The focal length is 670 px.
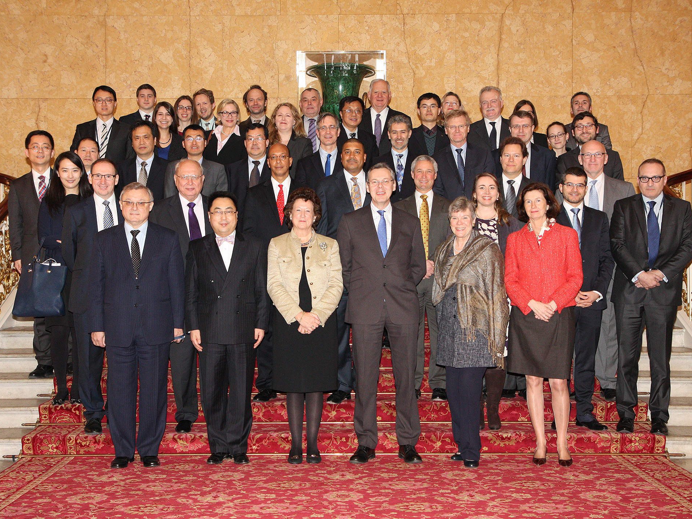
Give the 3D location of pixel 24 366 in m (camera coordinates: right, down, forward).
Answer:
(-2.69, 0.89, 5.53)

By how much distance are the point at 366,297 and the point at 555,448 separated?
5.48 ft

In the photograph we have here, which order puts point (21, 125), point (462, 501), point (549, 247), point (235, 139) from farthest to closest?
point (21, 125) > point (235, 139) > point (549, 247) > point (462, 501)

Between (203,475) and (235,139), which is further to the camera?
(235,139)

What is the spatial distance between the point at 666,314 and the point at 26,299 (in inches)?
179

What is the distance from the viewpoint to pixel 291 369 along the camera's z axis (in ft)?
13.9

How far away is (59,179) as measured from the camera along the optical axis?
16.4 ft

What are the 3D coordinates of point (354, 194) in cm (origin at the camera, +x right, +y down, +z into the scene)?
(6, -50, 519)

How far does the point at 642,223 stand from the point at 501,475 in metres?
2.14

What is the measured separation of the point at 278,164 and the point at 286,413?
1899 mm

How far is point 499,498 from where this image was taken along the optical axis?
12.1 ft

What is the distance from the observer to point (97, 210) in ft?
15.5

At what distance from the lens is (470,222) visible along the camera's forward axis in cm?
432

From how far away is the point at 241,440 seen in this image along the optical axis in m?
4.37

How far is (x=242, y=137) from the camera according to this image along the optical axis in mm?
6269

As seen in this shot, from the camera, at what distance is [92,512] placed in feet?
11.4

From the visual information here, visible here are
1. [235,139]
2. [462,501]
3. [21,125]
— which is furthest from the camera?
[21,125]

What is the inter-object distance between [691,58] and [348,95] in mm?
4693

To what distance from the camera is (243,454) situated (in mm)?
4355

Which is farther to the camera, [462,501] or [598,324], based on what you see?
[598,324]

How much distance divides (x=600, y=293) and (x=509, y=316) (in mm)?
828

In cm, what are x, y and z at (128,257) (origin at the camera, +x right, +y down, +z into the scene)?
(-143, -2, 435)
